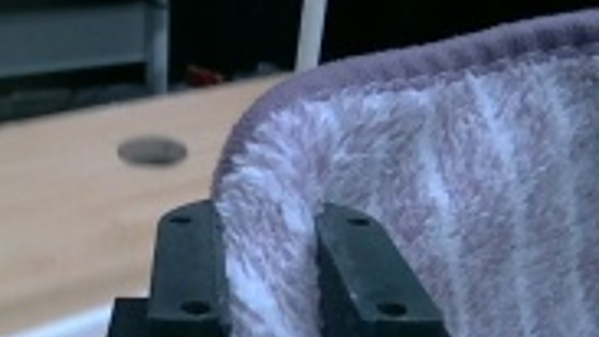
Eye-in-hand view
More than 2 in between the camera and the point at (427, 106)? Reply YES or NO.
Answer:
YES
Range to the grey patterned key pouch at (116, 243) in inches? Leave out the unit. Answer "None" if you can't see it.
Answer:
None
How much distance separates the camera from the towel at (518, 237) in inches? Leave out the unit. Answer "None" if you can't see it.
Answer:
4.7
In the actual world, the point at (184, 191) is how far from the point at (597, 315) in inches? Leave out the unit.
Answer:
13.5
